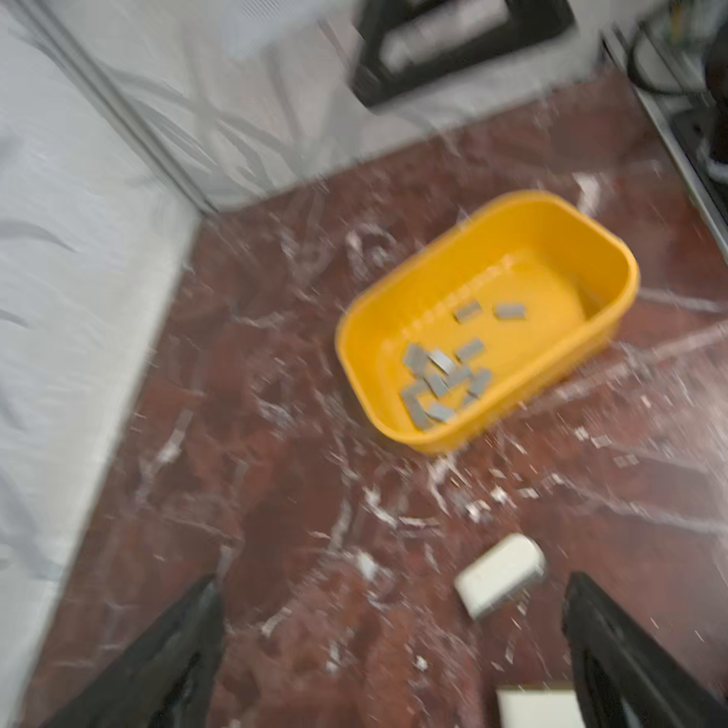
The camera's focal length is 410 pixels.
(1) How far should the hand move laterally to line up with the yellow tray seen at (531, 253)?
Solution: Right by 150 millimeters
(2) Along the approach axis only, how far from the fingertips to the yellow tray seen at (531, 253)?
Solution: Around 369 millimeters
